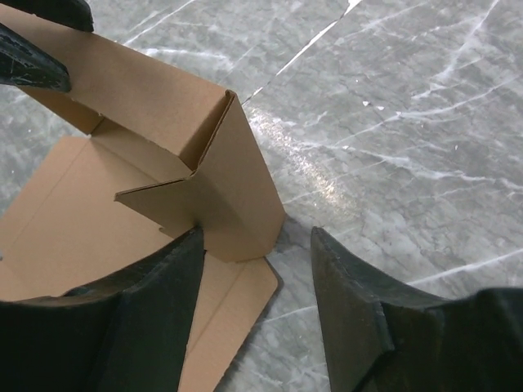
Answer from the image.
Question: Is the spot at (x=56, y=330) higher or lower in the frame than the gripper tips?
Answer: lower

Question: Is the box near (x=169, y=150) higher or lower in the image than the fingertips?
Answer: higher

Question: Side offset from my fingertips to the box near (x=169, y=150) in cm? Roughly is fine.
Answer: 3 cm left

